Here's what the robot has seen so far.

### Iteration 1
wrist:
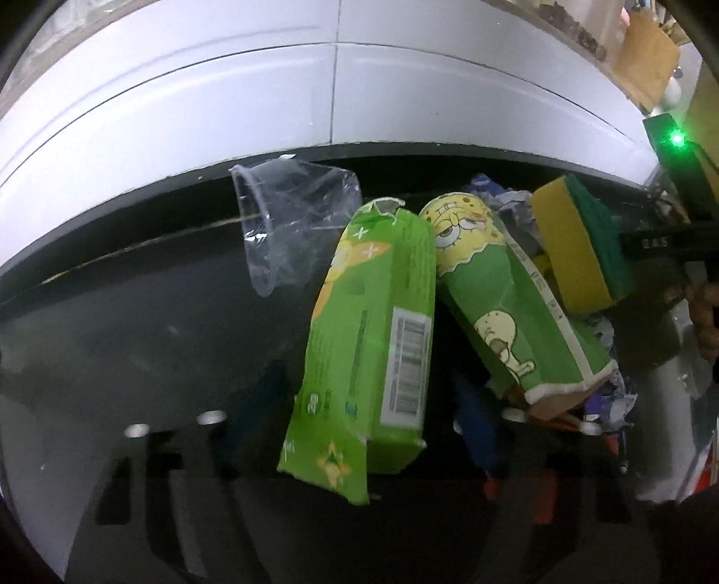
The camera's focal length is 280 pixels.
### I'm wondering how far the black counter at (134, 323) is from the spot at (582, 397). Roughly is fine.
roughly 24 cm

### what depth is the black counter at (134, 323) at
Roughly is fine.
roughly 13 cm

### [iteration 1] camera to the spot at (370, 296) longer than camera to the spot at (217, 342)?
no


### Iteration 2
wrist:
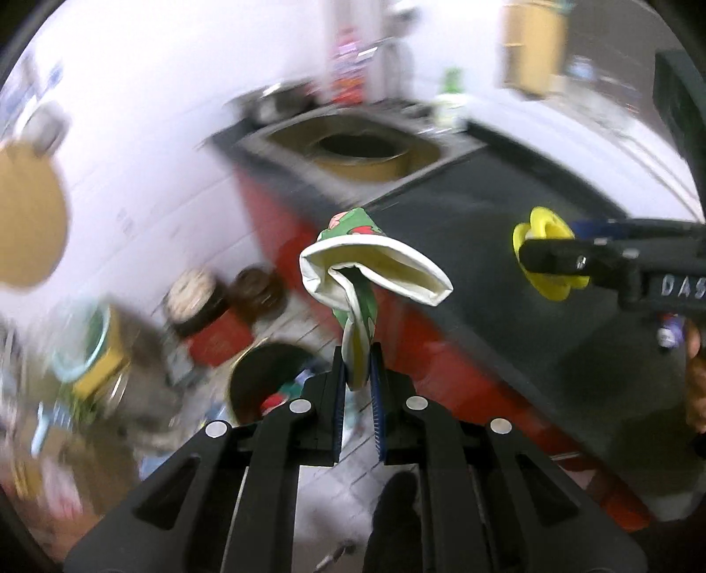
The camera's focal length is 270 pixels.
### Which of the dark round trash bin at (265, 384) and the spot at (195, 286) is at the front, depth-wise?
the dark round trash bin at (265, 384)

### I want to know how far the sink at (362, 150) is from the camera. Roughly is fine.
roughly 61 cm

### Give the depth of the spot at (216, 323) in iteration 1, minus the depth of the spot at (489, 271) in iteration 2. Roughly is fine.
-18 cm

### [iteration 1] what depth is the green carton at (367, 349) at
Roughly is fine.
roughly 9 cm


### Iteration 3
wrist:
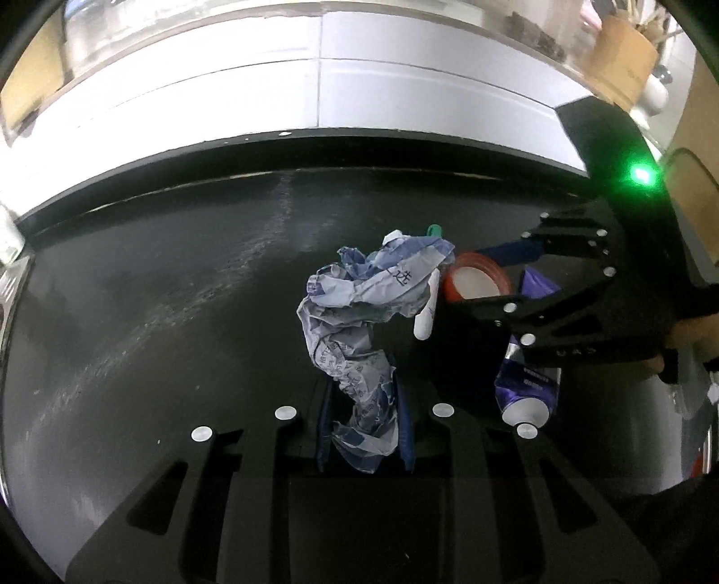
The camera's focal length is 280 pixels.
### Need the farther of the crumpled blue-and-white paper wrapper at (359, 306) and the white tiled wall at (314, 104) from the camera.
the white tiled wall

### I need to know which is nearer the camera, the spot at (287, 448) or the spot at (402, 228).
the spot at (287, 448)

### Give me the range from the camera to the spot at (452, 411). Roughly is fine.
roughly 7 cm

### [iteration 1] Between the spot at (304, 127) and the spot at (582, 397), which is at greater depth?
the spot at (304, 127)

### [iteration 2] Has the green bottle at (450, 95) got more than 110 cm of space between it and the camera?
no

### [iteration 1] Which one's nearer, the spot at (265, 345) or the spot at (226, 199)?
the spot at (265, 345)

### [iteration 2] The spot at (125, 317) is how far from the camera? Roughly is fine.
roughly 80 cm

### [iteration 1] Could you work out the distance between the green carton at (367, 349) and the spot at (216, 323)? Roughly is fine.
roughly 10 cm

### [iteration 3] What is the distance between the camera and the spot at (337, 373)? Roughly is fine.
roughly 10 cm

